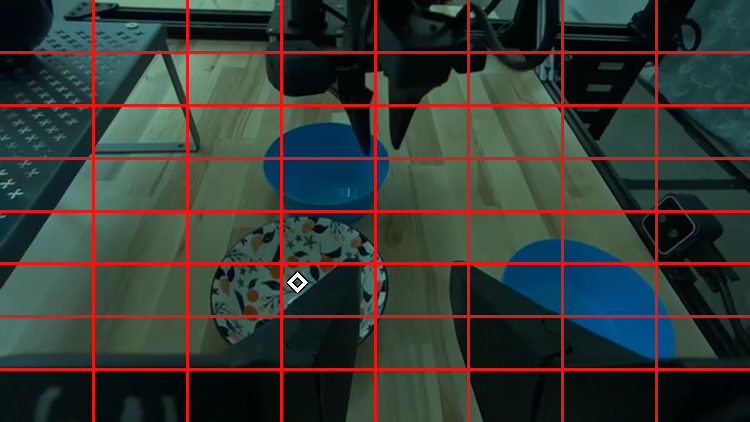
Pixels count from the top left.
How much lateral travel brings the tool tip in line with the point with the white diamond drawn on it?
left: 7.5 centimetres

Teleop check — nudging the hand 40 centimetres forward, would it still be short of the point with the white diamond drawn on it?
nope

